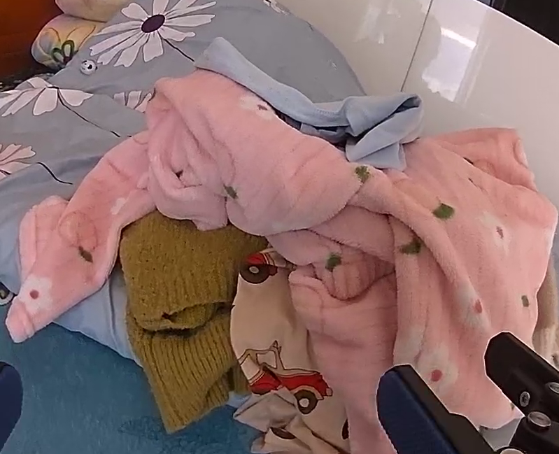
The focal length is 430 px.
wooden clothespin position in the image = No wooden clothespin visible.
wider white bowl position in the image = No wider white bowl in view.
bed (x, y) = (x=64, y=432)
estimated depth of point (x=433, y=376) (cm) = 25.4
